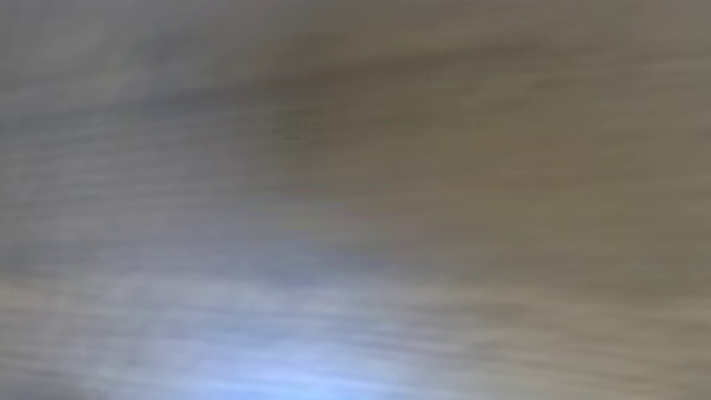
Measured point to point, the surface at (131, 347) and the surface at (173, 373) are 0.024 m apart.
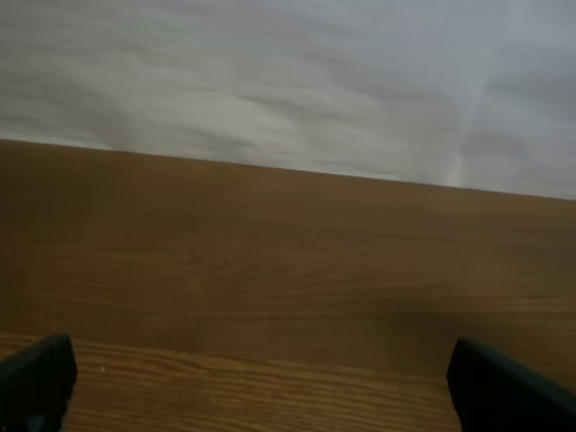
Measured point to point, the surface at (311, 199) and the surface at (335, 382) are 0.297 m apart.
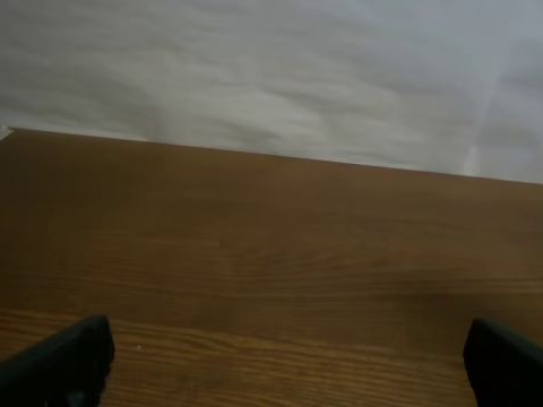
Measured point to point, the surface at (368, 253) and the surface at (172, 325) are 0.221 m apart.
